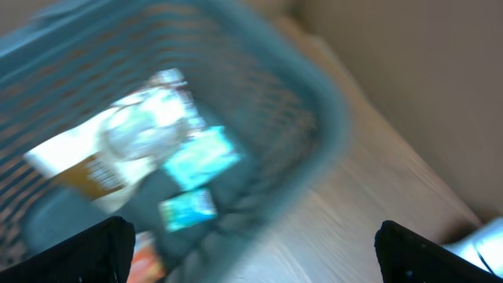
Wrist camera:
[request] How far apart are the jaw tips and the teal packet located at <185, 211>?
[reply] 344 mm
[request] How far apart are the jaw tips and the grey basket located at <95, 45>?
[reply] 300 mm
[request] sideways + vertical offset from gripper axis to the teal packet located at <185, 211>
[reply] left: 108 mm and down: 209 mm
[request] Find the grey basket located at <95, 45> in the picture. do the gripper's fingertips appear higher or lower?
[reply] lower
